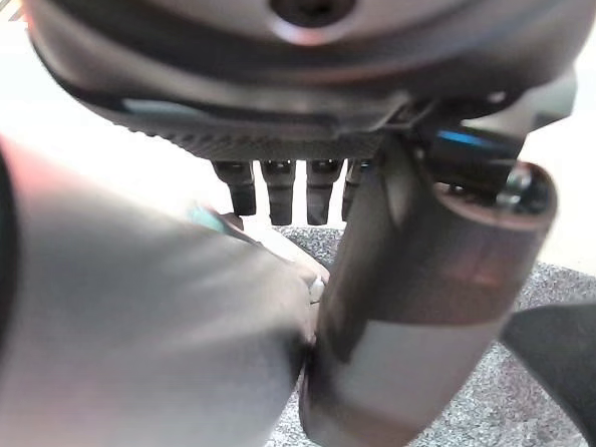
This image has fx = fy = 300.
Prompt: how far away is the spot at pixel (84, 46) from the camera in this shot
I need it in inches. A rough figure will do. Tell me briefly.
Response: Measured from the camera, the spot at pixel (84, 46) is 2 in away.

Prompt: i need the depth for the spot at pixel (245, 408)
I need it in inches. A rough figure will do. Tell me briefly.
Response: The spot at pixel (245, 408) sits 3 in from the camera.

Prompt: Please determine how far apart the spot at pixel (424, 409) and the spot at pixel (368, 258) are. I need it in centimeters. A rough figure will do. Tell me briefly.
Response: Between the spot at pixel (424, 409) and the spot at pixel (368, 258), the distance is 5 cm.

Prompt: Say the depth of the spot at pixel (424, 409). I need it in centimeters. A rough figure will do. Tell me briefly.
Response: Relative to the camera, the spot at pixel (424, 409) sits at a depth of 8 cm.

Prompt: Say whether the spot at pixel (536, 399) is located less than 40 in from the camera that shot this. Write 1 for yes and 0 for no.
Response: 1

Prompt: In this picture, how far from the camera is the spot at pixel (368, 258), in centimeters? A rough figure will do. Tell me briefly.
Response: The distance from the camera to the spot at pixel (368, 258) is 7 cm.

